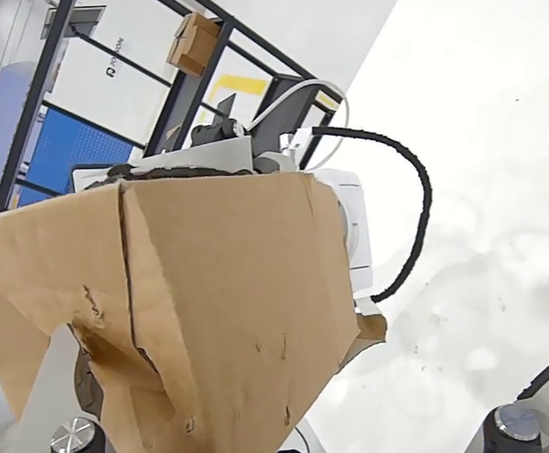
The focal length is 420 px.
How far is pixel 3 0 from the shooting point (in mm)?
5362

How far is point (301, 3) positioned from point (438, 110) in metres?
2.408

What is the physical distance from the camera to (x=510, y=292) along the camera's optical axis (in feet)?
1.096

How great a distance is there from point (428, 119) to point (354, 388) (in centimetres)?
32.0

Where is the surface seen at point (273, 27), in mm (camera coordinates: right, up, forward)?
(-37, 1227, 2852)

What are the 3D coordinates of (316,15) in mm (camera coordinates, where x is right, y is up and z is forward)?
(196, 1089, 2377)

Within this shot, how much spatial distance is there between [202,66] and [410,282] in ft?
3.819

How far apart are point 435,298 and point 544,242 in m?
0.112

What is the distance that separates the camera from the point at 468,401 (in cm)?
32.6

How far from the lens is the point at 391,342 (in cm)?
41.9

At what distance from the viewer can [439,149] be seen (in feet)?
1.525

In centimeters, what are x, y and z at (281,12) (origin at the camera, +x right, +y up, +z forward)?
(1.3, 129.7, 280.9)

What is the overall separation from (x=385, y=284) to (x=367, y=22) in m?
1.788

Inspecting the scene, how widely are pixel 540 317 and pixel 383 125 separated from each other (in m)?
0.332

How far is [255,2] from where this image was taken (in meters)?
3.277

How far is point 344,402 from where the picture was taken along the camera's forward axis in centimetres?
44.3

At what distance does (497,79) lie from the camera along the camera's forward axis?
0.429 metres

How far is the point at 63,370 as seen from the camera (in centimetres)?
11.0
